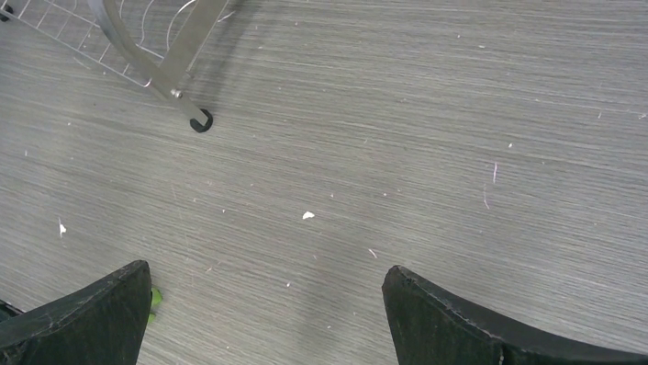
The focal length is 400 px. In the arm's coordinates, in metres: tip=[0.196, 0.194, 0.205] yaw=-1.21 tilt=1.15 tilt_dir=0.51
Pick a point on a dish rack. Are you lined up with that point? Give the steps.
Dish rack: at (153, 69)
Going straight down, the gripper lands at: (347, 302)
Error right in the picture ≈ -0.128 m
Error up in the picture ≈ 0.180 m
Picture right, in the arm's axes = (cos(yaw), sin(yaw)) = (cos(-1.21), sin(-1.21)) = (0.353, -0.936)
Picture up, in the arm's axes = (-sin(yaw), cos(yaw)) = (0.936, 0.353)
Move = error right × picture right + error up × picture up = -0.128 × (0.353, -0.936) + 0.180 × (0.936, 0.353) = (0.123, 0.183) m
New position = tip + move = (0.196, 0.194) + (0.123, 0.183) = (0.319, 0.377) m
Distance to move = √(0.123² + 0.183²) = 0.220 m
Lined up (within 0.02 m)? 0.220 ≥ 0.02, so no
